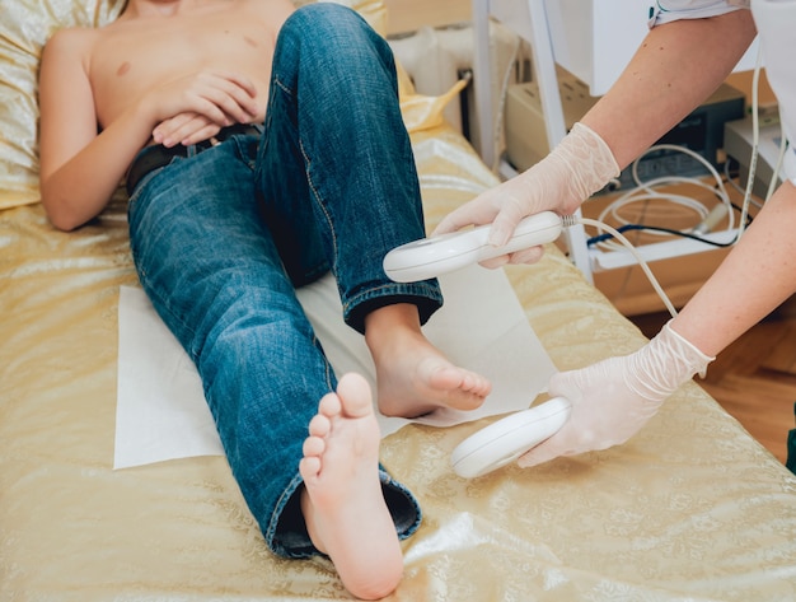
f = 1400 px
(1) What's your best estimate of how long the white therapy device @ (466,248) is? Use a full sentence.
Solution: The longest side of the white therapy device @ (466,248) is approximately 0.16 meters.
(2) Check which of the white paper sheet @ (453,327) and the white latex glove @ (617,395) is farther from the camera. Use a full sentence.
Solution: Ranking the white paper sheet @ (453,327) and the white latex glove @ (617,395) by depth, the farther comes out as the white paper sheet.
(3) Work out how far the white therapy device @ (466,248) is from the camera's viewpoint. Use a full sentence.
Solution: The white therapy device @ (466,248) is at a depth of 1.26 meters.
